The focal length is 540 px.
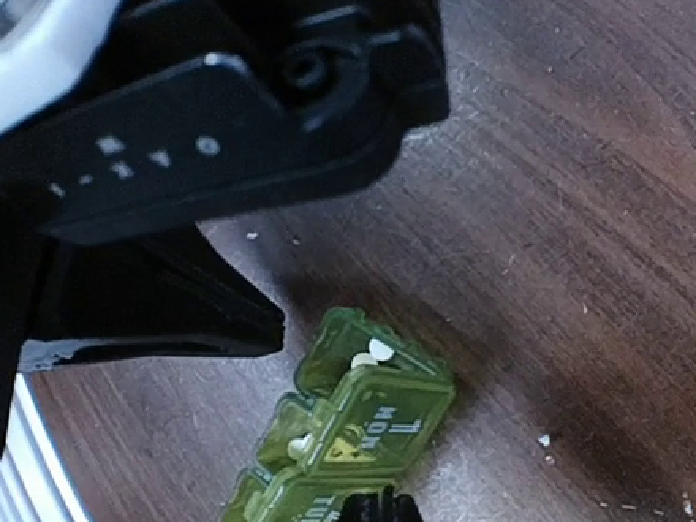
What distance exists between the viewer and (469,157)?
164mm

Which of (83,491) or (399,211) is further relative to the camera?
(83,491)

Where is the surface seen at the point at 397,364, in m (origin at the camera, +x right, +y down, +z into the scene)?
(0.013, 0.028, 0.141)

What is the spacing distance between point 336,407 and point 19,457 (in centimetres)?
23.3

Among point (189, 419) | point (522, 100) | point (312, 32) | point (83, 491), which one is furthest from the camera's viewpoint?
point (83, 491)

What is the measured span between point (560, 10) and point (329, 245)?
0.369 feet

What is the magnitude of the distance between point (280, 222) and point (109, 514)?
15.5 cm

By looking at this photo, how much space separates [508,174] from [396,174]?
0.121ft

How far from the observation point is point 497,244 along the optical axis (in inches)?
6.17

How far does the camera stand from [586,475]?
0.445 feet

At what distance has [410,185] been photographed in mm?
171

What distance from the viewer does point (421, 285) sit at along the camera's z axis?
0.165 metres

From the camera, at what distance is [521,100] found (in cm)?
15.9

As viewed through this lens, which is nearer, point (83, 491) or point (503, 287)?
point (503, 287)

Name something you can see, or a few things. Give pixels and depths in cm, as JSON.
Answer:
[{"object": "box", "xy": [361, 435], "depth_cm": 11.6}]

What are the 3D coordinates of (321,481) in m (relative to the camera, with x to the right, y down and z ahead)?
(-0.006, 0.049, 0.114)

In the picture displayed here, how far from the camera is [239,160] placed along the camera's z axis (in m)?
0.045

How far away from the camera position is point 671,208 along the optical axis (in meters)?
0.135
